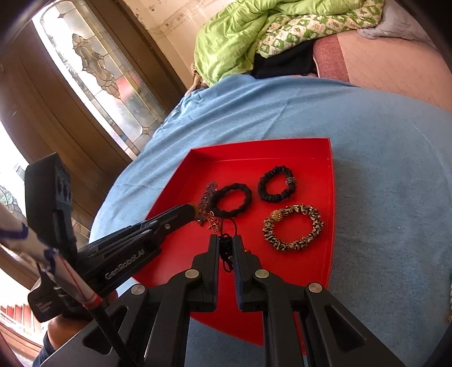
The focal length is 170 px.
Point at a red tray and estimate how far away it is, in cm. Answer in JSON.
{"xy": [225, 165], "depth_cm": 29.0}
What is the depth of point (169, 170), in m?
0.361
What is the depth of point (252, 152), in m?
0.262
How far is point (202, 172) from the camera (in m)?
0.302
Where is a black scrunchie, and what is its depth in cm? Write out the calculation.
Position in the image: (220, 194)
Endpoints: (211, 211), (251, 191)
Span in pixels = √((251 - 211)² + (211 - 191)²) = 45 px
Physical span ≈ 5.8 cm
Distance = focal length × physical span / span in pixels = 170 × 5.8 / 45 = 21.9 cm
